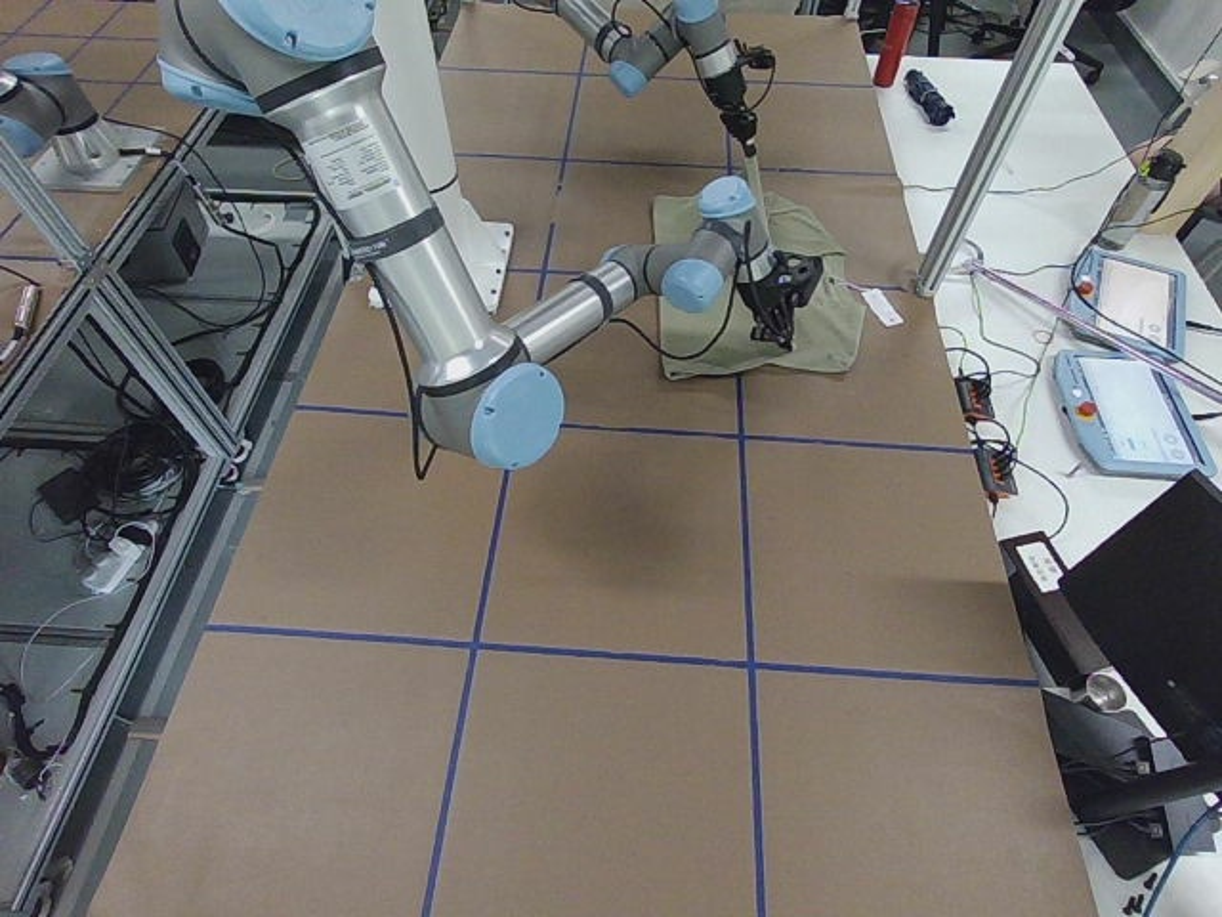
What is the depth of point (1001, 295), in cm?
159.2
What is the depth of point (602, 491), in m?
1.167
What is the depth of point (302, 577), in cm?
108.0
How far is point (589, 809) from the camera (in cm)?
89.8
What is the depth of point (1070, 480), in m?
1.307
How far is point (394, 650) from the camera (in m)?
1.016
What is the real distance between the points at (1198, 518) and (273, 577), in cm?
121.2
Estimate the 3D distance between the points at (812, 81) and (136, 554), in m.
2.219
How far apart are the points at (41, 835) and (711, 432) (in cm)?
166.0
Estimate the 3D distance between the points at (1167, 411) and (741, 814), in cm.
117.1
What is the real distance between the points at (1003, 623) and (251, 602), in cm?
111.9
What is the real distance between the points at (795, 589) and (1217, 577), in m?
0.492
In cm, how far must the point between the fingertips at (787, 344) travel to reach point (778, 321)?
8.4
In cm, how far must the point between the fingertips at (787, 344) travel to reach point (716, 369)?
13.8
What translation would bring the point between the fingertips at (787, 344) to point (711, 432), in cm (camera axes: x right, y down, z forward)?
-13.2, 15.3, 0.9
